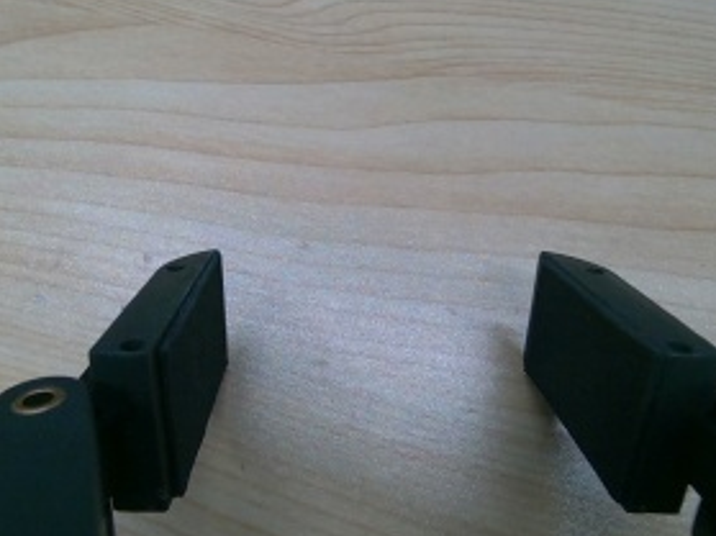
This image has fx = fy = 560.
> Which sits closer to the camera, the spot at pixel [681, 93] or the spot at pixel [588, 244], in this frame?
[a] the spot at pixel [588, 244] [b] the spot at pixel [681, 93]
[a]
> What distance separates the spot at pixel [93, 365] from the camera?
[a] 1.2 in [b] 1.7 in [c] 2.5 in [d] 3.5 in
[c]
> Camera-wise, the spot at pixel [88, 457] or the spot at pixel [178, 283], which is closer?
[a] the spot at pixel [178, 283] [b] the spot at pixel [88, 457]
[b]
